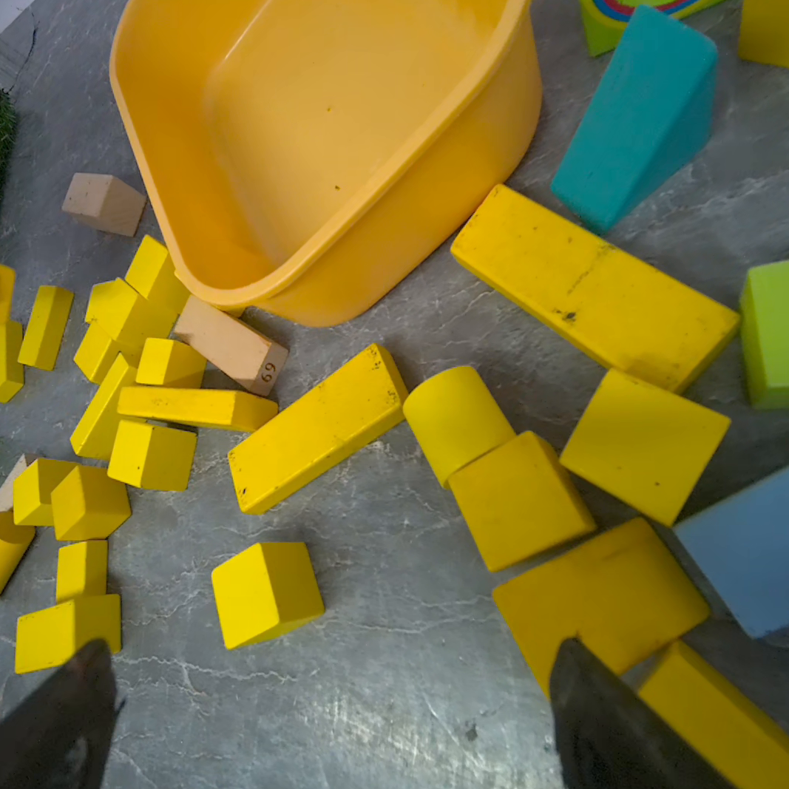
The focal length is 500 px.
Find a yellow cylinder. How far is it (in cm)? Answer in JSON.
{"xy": [459, 424], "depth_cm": 16.3}
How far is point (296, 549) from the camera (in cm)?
21.3
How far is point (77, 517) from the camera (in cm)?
27.3
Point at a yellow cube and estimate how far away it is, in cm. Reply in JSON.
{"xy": [267, 587], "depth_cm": 19.0}
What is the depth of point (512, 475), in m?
0.149
